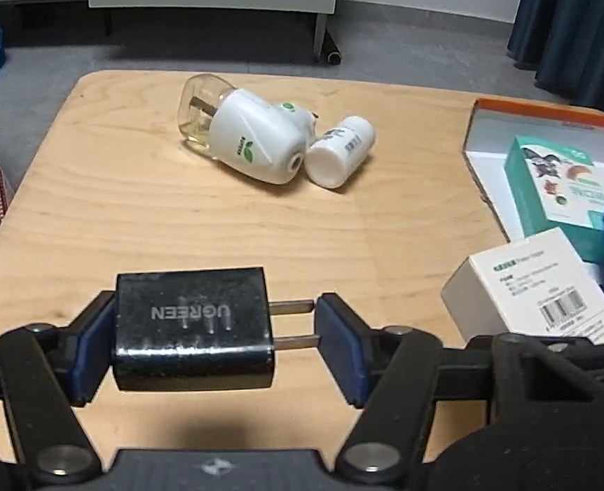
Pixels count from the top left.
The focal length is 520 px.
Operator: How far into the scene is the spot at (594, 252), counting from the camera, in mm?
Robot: 318 millimeters
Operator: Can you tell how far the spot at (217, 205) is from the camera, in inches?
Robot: 12.9 inches
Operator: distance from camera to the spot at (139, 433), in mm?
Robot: 211 millimeters
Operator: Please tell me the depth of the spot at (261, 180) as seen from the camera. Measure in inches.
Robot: 13.8 inches
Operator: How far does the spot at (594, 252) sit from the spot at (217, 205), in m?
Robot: 0.257 meters
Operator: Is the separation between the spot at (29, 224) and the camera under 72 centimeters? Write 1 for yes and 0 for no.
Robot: 1
